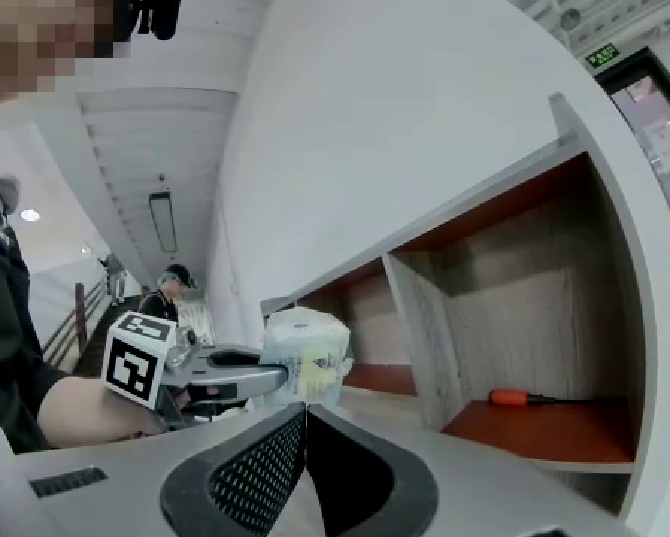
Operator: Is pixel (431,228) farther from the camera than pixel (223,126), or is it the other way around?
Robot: Pixel (223,126).
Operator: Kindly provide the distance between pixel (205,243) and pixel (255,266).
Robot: 2.40 m.
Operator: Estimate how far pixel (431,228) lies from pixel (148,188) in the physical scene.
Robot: 2.59 m.
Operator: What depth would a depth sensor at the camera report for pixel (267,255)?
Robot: 1.07 m.
